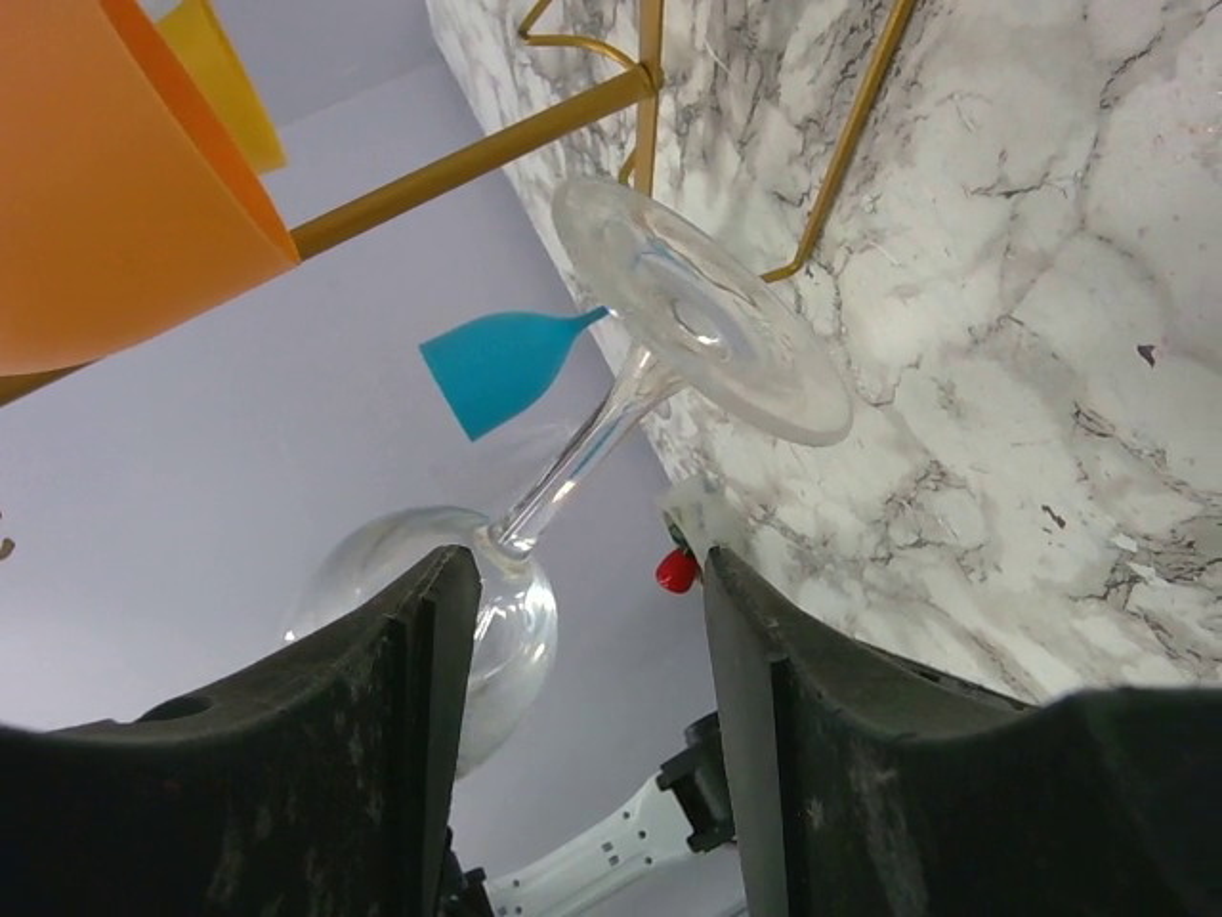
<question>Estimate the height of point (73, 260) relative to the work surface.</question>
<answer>21.2 cm.</answer>
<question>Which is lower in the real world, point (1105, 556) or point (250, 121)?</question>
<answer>Point (1105, 556).</answer>
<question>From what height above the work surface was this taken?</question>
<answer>15.1 cm.</answer>
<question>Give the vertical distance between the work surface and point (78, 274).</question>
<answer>21.3 cm.</answer>
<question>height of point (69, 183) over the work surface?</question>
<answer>20.2 cm.</answer>
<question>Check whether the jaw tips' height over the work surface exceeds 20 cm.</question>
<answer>No.</answer>
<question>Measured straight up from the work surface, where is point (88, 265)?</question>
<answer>21.0 cm.</answer>
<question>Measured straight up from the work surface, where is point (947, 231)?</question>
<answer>0.0 cm.</answer>
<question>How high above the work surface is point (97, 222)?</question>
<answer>20.2 cm.</answer>
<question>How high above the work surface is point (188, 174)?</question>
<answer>18.1 cm.</answer>
